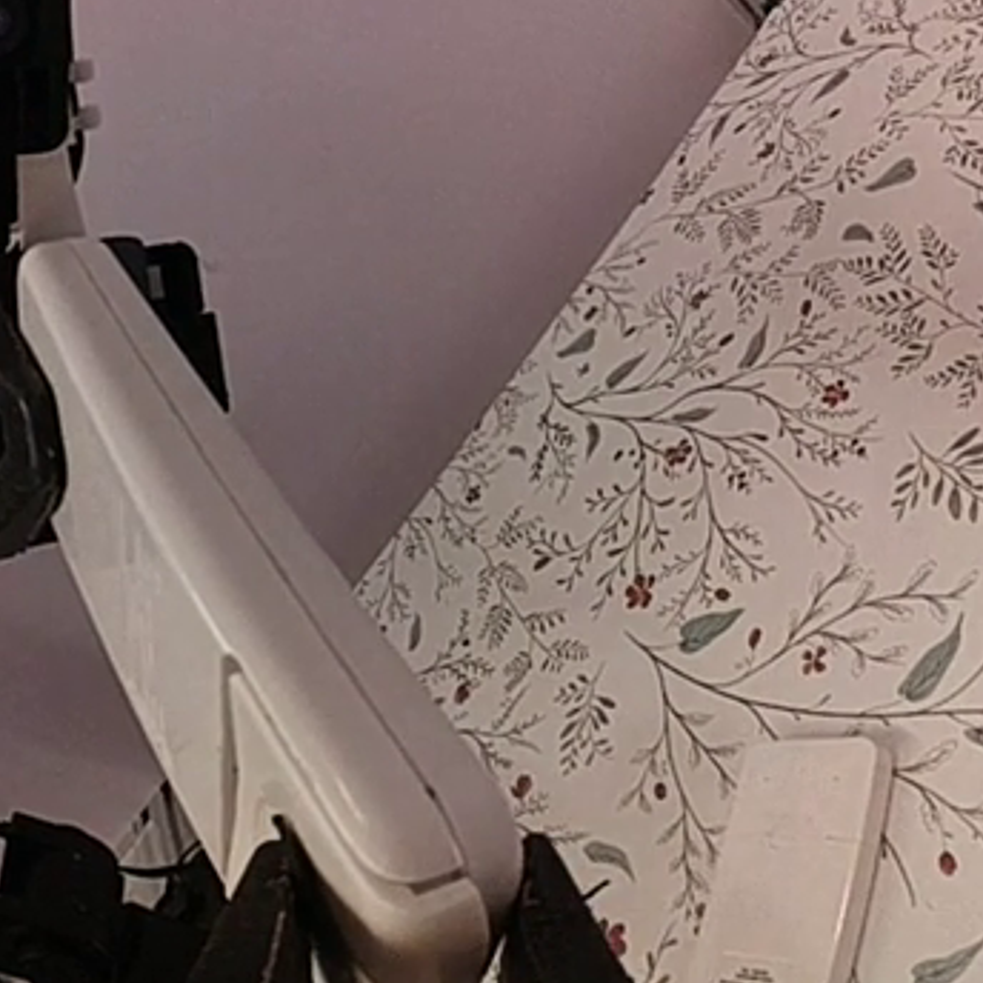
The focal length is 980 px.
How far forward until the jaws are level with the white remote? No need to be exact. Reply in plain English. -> The forward offset of the white remote from the gripper's fingertips along the approach axis is 12 cm.
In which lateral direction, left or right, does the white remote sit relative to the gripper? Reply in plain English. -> To reach the white remote, the hand has to go right.
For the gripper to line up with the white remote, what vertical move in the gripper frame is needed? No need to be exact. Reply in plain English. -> The end-effector-frame vertical offset from the gripper line to the white remote comes out to 17 cm down.
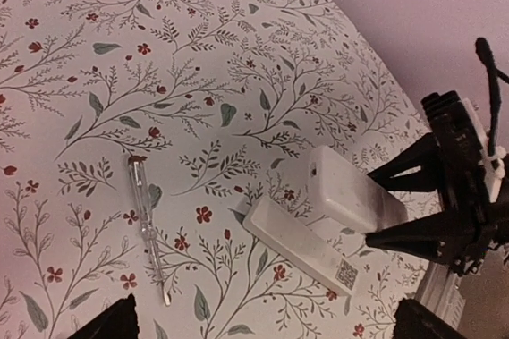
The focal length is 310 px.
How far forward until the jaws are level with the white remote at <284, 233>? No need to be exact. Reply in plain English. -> The forward offset of the white remote at <284, 233> from the gripper's fingertips along the approach axis is 17 cm.
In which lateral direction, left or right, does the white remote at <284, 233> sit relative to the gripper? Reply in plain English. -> To reach the white remote at <284, 233>, the hand has to go right.
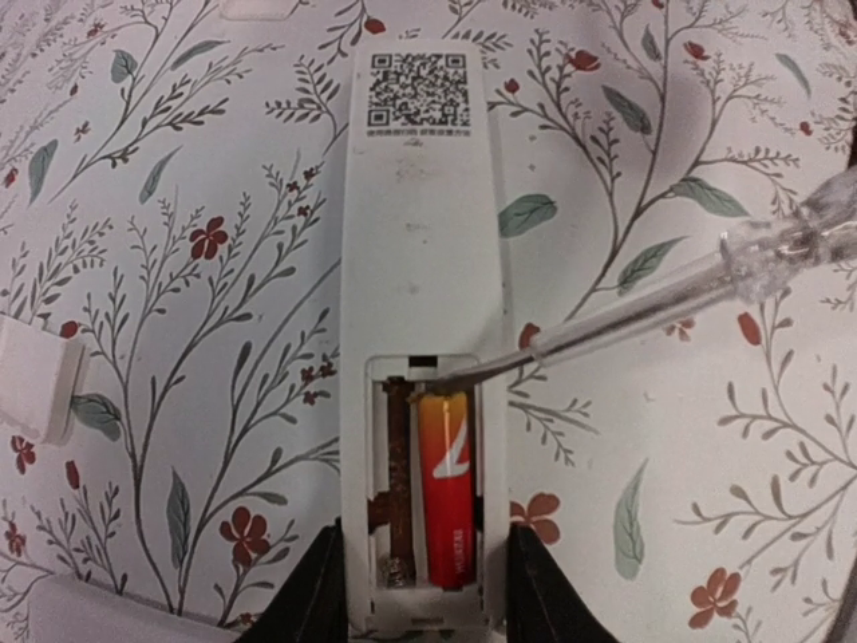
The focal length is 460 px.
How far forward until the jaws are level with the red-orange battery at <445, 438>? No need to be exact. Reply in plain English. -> The forward offset of the red-orange battery from the gripper's fingertips along the approach axis is 1 cm.
